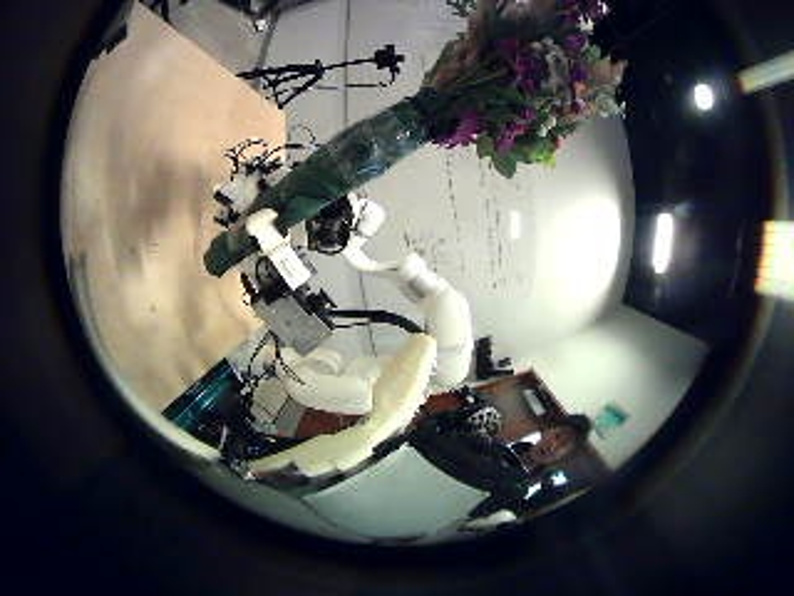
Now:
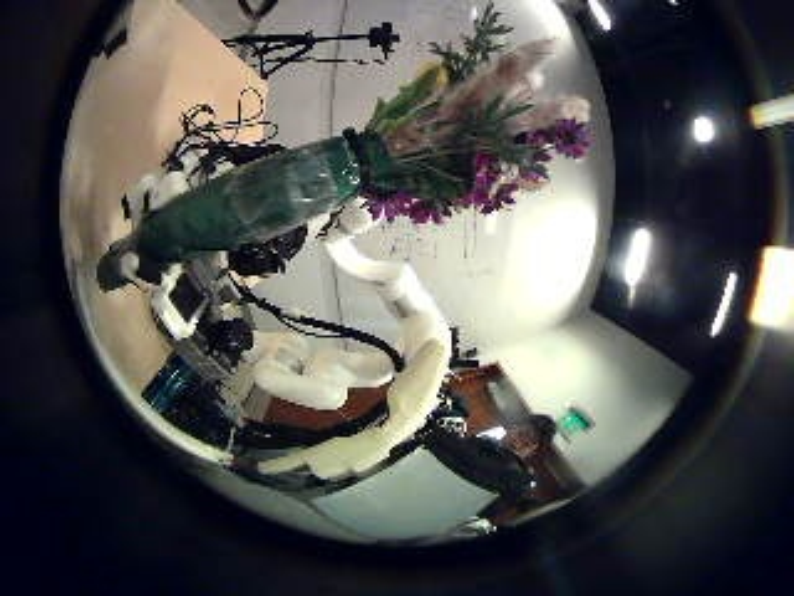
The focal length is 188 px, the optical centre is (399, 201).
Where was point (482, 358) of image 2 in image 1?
[517, 366]
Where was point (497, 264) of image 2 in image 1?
[525, 268]
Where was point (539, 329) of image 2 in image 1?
[573, 329]
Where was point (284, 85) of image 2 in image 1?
[300, 109]
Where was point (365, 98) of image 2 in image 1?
hidden
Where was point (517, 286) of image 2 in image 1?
[548, 289]
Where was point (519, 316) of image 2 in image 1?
[552, 319]
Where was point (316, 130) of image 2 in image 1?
hidden
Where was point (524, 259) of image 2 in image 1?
[553, 260]
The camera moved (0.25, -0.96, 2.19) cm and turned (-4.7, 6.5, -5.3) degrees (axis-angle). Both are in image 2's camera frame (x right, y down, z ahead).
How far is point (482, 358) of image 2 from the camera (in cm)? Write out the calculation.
In image 1: (517, 366)
Lens distortion: too large to triangulate
Depth by eye ~ 112.9 cm
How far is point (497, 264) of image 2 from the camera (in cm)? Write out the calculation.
In image 1: (525, 268)
Lens distortion: too large to triangulate
Depth by eye ~ 120.2 cm
